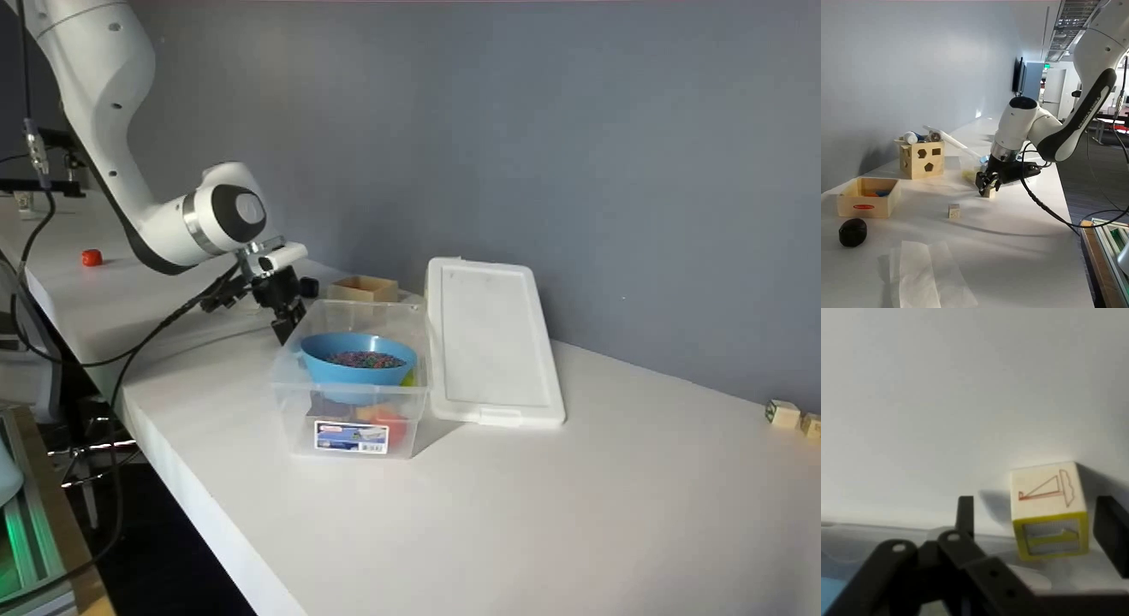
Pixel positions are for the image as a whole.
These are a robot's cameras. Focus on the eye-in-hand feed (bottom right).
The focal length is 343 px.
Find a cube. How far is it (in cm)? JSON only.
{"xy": [1050, 513], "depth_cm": 14.1}
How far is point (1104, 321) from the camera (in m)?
0.12
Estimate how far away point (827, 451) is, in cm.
15.9
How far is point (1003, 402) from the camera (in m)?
0.14
